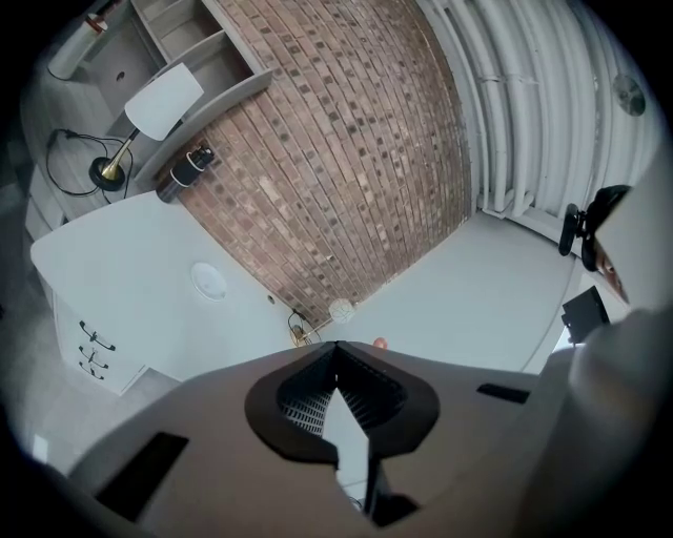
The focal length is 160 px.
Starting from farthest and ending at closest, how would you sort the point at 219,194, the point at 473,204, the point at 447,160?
the point at 473,204 > the point at 447,160 > the point at 219,194

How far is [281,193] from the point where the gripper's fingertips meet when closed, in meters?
0.693

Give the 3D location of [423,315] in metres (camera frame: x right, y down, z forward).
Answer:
(0.628, 0.346, 1.013)

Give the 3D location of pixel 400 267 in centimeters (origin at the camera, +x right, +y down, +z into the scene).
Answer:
(51.2, 0.4, 118.2)

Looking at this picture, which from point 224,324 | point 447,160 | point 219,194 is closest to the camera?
point 224,324

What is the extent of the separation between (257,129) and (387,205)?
0.749 m

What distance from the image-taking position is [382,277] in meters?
1.163

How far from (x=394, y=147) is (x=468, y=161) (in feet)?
2.750

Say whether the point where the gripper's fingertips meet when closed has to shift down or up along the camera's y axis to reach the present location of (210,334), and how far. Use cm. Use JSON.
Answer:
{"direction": "down", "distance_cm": 13.3}

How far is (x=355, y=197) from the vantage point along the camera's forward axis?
0.772 m

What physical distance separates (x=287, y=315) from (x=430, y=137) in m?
1.395

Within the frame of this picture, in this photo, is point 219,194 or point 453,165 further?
point 453,165

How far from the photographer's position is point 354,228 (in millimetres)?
865

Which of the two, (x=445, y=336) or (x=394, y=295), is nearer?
(x=445, y=336)

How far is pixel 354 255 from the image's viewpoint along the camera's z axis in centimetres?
96.3

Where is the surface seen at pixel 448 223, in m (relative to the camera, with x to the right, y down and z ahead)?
(0.973, -0.373, 1.162)

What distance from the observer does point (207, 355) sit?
0.302m

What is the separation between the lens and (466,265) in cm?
106.3

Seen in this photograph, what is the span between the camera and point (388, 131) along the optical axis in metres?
0.644

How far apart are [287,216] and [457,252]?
1338 millimetres

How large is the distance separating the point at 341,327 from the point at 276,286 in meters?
0.607

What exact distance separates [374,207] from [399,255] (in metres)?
0.444

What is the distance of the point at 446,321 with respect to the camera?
93.0 cm

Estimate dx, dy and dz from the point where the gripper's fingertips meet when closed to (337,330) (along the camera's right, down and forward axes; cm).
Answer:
(1.4, 43.5, 106.0)

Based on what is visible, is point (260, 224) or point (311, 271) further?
point (311, 271)

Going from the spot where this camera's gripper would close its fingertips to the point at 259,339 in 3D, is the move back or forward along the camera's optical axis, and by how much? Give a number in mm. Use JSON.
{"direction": "forward", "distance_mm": 423}

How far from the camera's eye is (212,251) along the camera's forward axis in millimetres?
573
